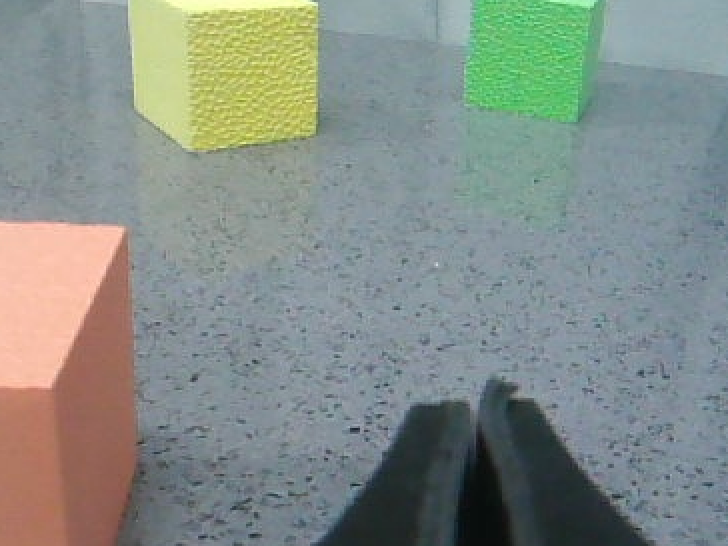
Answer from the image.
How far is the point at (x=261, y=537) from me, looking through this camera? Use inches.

8.6 inches.

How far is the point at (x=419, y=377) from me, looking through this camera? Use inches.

10.9 inches.

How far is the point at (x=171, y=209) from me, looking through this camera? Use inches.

14.7 inches.

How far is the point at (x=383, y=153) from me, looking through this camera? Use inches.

17.3 inches.

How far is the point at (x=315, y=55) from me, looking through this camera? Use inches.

17.1 inches.

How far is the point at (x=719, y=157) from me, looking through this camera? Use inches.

18.1 inches.

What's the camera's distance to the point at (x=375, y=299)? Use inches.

12.4 inches.

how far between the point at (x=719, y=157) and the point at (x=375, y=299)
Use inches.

9.1 inches.

